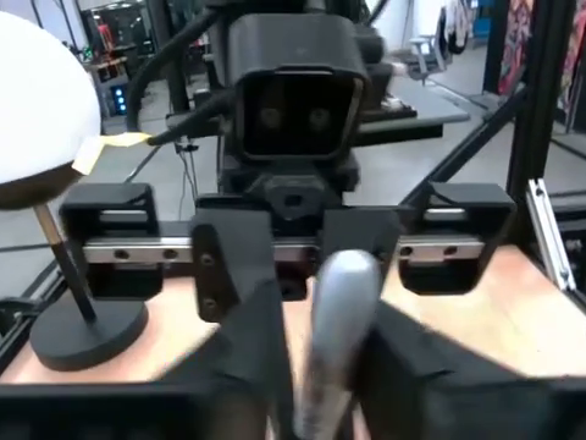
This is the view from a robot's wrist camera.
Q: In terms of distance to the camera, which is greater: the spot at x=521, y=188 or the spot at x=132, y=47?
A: The spot at x=132, y=47.
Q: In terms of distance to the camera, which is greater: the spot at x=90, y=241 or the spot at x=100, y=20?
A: The spot at x=100, y=20.
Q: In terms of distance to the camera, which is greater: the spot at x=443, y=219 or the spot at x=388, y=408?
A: The spot at x=443, y=219.
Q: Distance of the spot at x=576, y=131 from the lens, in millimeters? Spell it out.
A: Three thousand five hundred sixty-two millimetres.
